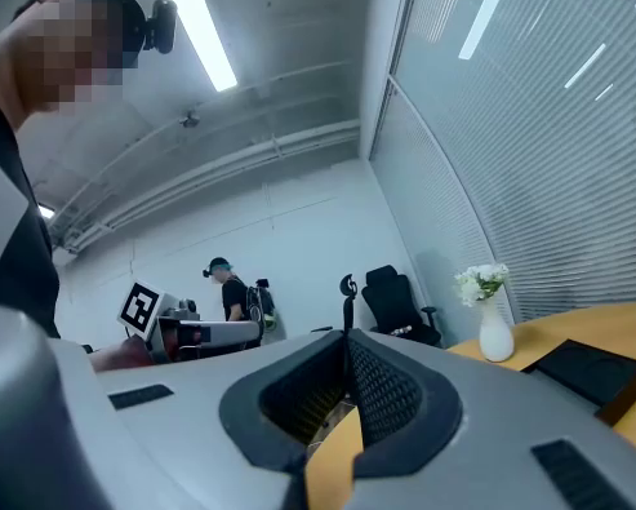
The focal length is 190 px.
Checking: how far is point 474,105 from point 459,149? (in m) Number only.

0.24

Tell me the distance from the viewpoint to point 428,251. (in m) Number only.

1.42

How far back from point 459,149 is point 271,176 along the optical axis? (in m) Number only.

1.71

